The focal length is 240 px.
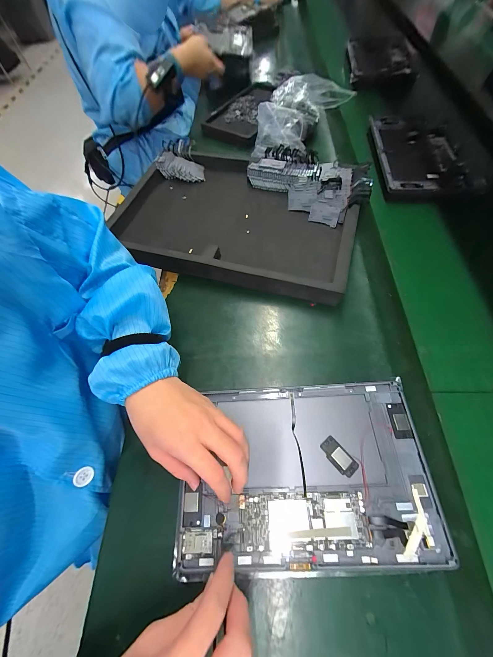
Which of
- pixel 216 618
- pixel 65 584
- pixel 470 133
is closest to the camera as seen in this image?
pixel 216 618

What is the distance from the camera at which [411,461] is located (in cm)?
25.4

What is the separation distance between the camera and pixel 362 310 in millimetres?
359

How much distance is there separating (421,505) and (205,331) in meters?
0.32

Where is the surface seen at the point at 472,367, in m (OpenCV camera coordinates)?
(0.310, 0.053, 0.329)

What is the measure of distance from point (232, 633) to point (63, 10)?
102.3 cm

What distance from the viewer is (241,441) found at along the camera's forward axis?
0.24 meters

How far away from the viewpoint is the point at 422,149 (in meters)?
0.53

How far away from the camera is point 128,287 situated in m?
0.27

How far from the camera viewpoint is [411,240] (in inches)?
16.29

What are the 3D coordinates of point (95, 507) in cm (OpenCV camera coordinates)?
(-17.5, 20.8, 27.7)

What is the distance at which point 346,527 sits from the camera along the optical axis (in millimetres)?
231

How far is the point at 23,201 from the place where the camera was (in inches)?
8.58

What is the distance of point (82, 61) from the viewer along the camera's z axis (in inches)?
21.89

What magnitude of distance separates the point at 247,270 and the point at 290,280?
6.7cm

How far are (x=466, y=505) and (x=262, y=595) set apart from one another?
23.0 cm

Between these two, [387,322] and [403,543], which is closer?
[403,543]

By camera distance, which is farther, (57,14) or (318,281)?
(57,14)

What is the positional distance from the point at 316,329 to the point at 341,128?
52.7cm

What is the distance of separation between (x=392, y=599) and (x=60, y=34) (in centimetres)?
115.2

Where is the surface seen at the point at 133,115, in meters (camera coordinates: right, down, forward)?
(-0.272, -0.514, 0.577)

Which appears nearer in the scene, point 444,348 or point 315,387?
point 315,387

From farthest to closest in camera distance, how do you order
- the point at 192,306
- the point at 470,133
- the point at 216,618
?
the point at 470,133
the point at 192,306
the point at 216,618
